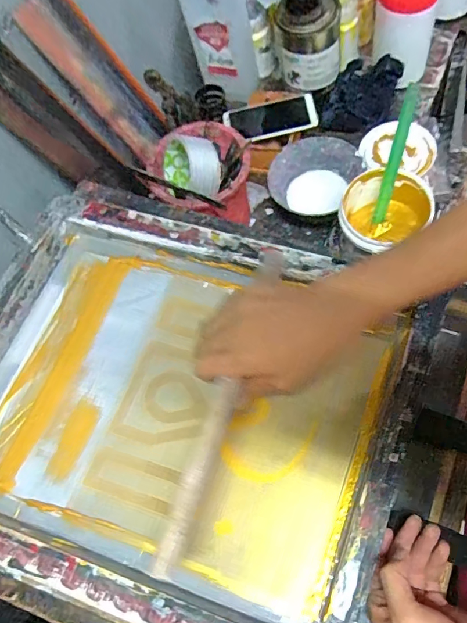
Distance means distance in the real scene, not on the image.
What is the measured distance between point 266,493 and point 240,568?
76 mm

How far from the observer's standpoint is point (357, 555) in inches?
11.83

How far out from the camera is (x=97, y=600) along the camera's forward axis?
335 mm

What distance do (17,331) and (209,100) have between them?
52.7cm

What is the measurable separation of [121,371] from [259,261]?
0.672 feet

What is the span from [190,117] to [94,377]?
1.560 feet

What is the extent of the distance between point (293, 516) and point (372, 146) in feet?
2.103

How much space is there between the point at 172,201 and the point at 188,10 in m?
0.388

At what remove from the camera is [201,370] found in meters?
0.340

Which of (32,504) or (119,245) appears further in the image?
(119,245)

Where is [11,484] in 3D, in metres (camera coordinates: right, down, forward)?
(-0.234, 0.190, 0.441)

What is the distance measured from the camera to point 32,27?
673 millimetres

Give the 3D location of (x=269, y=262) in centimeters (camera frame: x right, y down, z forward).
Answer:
(3.6, -4.0, 38.6)

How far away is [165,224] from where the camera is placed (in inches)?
21.17

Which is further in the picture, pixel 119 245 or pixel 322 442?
pixel 119 245

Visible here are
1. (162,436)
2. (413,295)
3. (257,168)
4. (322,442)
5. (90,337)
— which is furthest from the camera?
(257,168)

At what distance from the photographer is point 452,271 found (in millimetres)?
290

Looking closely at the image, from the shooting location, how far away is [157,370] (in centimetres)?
47.9

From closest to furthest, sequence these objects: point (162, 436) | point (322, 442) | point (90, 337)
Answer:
point (322, 442), point (162, 436), point (90, 337)

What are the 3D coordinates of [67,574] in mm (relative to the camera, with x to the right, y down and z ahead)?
(-153, 243, 353)

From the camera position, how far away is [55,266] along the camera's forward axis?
571 millimetres

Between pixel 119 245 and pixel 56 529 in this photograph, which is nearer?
pixel 56 529

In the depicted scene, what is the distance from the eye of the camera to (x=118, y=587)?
1.106ft
